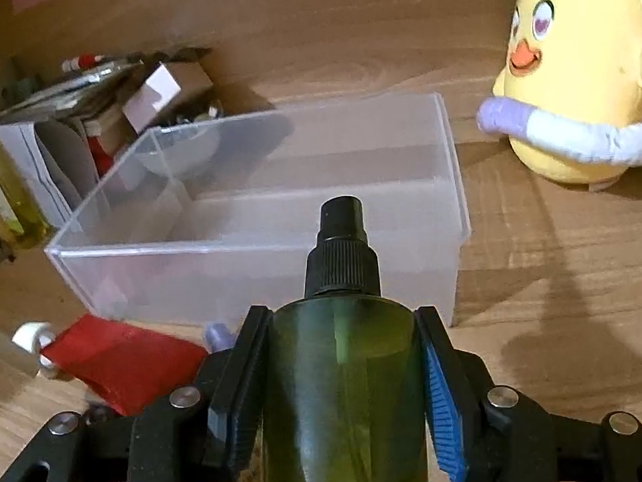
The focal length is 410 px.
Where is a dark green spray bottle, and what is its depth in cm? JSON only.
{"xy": [344, 408], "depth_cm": 8.1}
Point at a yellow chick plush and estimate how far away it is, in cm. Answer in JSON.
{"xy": [582, 74], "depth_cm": 22.3}
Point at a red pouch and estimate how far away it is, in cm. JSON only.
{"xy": [118, 363], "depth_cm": 20.7}
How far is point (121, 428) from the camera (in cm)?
6.9
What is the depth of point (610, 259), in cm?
23.5
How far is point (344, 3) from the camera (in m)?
0.36
